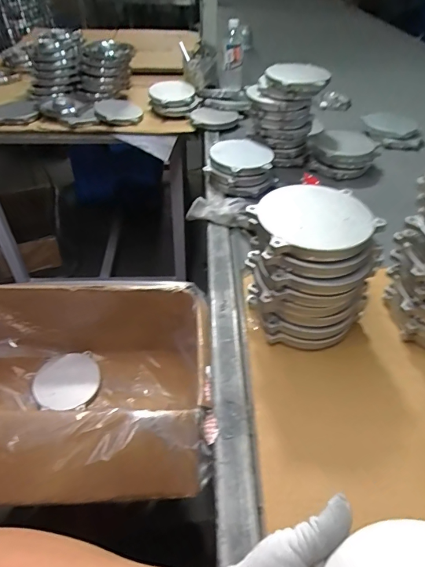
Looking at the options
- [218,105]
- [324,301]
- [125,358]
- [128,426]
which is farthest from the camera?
[218,105]

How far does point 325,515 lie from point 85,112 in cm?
110.9

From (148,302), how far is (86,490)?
35.8cm

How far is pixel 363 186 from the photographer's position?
845mm

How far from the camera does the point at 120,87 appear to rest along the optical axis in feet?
3.88

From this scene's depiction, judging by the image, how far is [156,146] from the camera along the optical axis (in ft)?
3.44

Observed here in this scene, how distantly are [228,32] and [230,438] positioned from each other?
118.6cm

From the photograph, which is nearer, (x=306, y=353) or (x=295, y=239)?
(x=295, y=239)

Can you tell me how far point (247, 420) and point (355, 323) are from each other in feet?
0.70

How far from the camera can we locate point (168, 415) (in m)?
0.57

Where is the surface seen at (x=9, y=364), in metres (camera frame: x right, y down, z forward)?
(-0.413, 0.166, 0.785)

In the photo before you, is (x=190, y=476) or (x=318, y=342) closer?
(x=318, y=342)

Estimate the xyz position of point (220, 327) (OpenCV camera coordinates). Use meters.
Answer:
(0.012, 0.061, 0.538)

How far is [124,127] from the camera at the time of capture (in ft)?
3.43

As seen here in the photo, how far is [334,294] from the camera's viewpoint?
1.493ft

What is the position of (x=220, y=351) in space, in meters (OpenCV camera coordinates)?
(0.011, 0.090, 0.507)

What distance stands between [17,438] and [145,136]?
80.3cm

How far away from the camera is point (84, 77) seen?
1138 millimetres

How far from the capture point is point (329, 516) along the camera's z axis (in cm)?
25.3

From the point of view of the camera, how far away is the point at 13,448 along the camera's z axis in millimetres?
526

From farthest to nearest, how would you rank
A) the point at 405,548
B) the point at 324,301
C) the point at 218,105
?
1. the point at 218,105
2. the point at 324,301
3. the point at 405,548

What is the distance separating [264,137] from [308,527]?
2.603ft

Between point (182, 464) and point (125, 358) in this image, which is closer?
point (182, 464)
